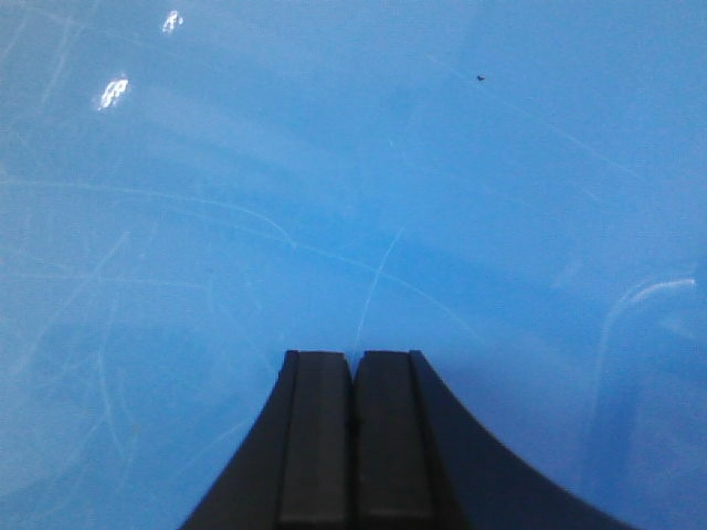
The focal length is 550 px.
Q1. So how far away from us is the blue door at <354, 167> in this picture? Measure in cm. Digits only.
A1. 14.1

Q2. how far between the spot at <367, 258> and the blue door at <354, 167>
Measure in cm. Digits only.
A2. 2.4

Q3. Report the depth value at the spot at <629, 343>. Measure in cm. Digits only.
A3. 14.3

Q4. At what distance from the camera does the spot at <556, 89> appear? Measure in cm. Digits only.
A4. 14.8

